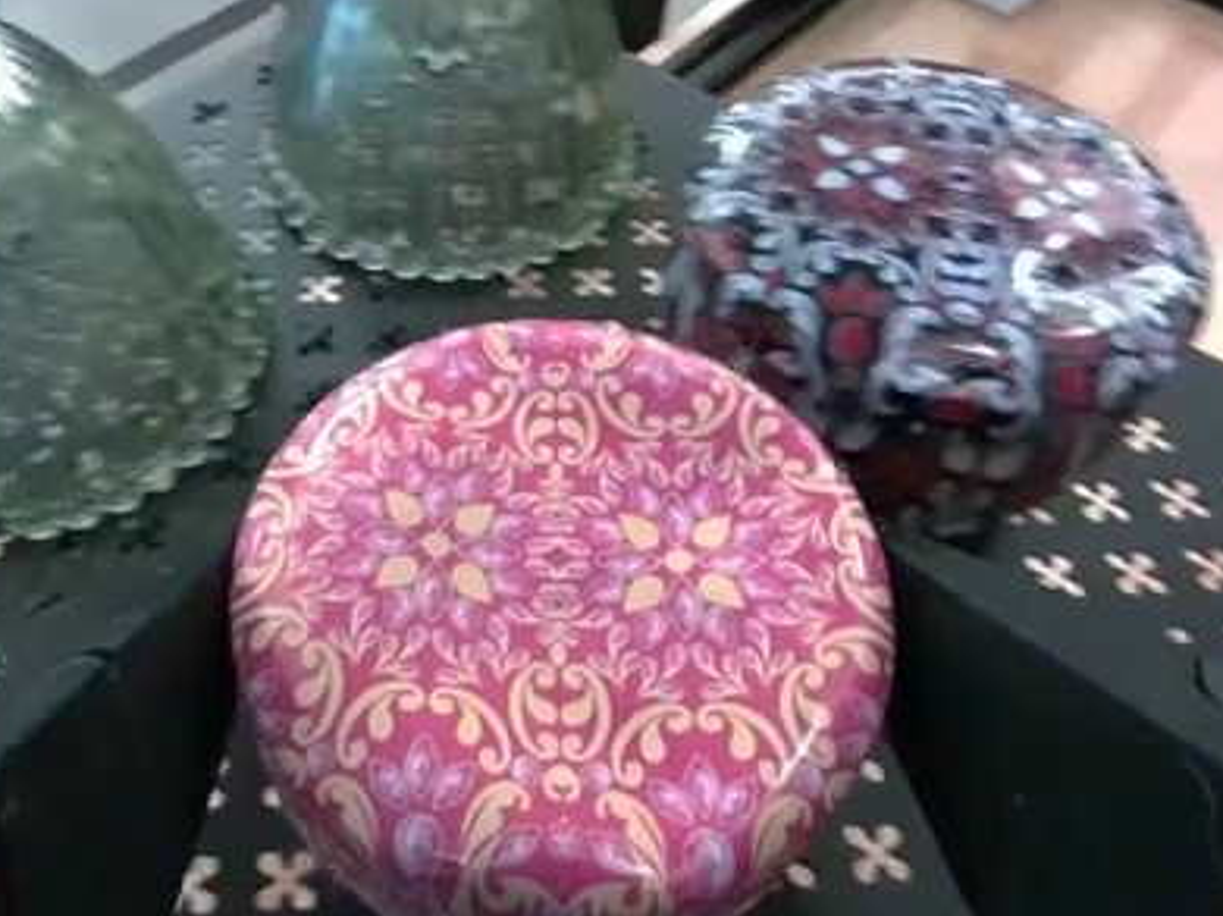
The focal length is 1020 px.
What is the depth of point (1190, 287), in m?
0.118
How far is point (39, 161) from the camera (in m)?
0.122
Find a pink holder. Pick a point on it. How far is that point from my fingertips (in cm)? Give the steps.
Where the fingertips would meet: pixel (560, 592), depth ≈ 11.0 cm
Pink holder: pixel (566, 588), depth ≈ 9.3 cm
Forward = object depth − fingertip depth = 9.3 − 11.0 = -1.7 cm
Right of the fingertips ≈ -0.1 cm
Down from the fingertips ≈ -0.3 cm
Total distance = √(forward² + right² + down²) = √((-1.7)² + (-0.1)² + (-0.3)²) = 1.7 cm
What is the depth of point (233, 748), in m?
0.127
